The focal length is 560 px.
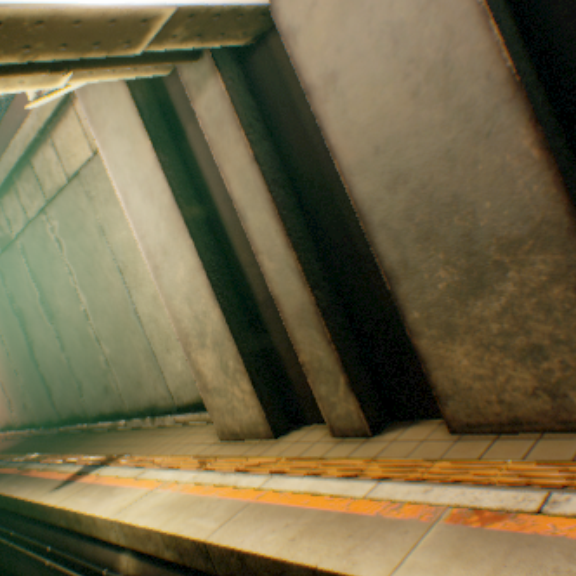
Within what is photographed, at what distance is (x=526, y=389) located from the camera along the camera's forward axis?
457cm

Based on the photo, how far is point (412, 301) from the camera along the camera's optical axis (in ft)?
16.3

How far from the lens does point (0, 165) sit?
11.4 meters

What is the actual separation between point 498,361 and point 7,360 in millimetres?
15102

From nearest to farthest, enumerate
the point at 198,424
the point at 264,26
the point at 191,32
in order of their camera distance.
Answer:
the point at 191,32 < the point at 264,26 < the point at 198,424

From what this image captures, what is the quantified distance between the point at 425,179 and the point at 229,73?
8.01ft

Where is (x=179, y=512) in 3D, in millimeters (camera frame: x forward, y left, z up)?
(5763, 1152, -2327)

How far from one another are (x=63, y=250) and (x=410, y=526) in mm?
9274

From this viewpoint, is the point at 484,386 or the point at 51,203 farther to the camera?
the point at 51,203

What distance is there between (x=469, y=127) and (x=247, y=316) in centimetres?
372

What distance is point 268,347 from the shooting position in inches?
275

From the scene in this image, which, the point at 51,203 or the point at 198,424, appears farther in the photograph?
the point at 51,203

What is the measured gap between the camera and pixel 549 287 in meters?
4.19

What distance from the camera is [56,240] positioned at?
11.2 meters

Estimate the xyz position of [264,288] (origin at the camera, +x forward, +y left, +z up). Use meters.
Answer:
(6.69, 0.31, 0.00)

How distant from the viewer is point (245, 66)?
18.9 feet

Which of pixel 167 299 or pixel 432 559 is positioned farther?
pixel 167 299

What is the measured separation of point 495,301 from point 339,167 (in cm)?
171

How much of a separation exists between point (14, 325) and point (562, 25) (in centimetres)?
1444

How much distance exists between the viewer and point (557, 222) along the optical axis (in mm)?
4012

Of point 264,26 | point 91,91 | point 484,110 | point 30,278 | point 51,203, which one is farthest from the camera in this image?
point 30,278

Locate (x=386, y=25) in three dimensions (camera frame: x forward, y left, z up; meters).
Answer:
(4.29, -0.73, 2.02)

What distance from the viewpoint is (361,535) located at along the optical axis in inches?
162
